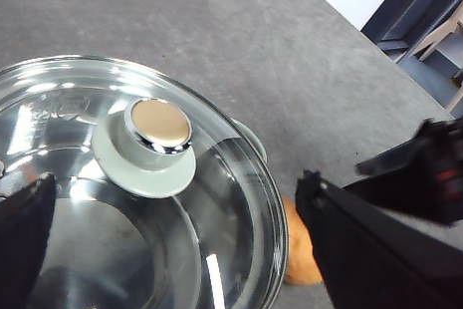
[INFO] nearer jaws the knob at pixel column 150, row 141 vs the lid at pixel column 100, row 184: The knob
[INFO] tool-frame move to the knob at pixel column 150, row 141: Left by 1.6 cm, down by 4.4 cm and forward by 12.0 cm
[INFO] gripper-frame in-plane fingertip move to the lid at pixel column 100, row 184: Left by 7.1 cm and down by 14.8 cm
